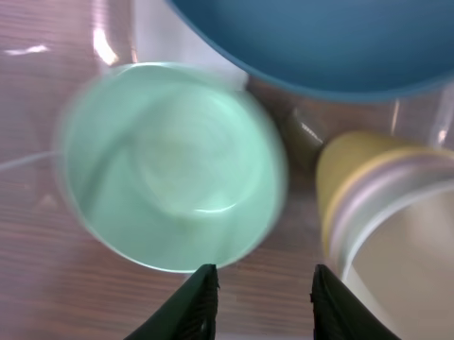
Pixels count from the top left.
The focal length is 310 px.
The light blue bowl at pixel 339,50 is positioned to the gripper's right.
In the pointing direction, the distance still to close between the jaws and the light blue bowl at pixel 339,50 is 10.9 cm.
